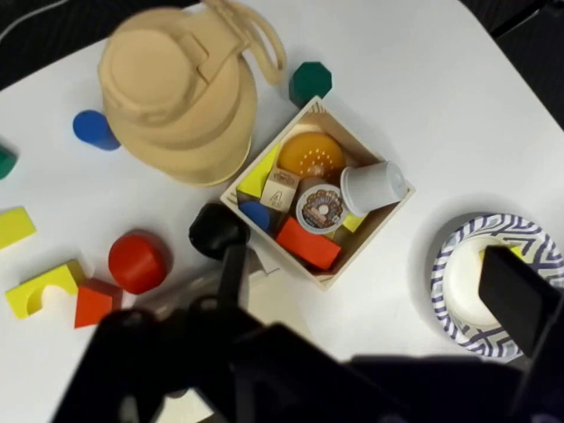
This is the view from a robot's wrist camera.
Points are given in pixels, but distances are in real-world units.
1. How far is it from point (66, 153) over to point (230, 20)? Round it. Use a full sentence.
distance from point (66, 153) to point (230, 20) is roughly 29 centimetres
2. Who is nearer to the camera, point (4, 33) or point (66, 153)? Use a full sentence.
Between point (66, 153) and point (4, 33), the nearer to the camera turns out to be point (66, 153).
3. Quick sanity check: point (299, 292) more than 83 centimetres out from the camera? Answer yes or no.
No
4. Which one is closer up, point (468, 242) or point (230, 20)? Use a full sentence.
Of point (230, 20) and point (468, 242), the one nearer the lens is point (230, 20).
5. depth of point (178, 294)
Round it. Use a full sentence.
From the viewpoint of this photo, point (178, 294) is 42 centimetres away.
